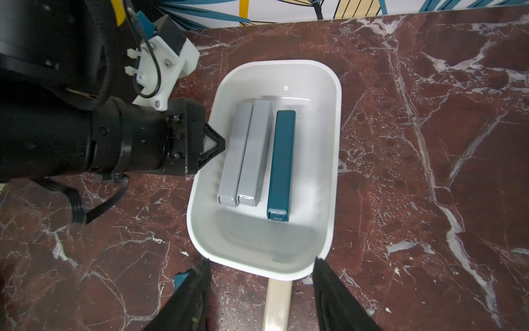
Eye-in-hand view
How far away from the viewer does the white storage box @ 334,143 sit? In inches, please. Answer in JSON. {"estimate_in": 8.1}
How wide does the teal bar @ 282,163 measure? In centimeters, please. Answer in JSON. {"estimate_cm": 2.7}
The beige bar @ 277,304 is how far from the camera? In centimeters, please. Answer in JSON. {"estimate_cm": 20.4}
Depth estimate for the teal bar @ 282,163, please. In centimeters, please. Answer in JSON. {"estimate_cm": 24.4}
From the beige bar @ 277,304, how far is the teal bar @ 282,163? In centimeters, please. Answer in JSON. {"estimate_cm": 15.0}
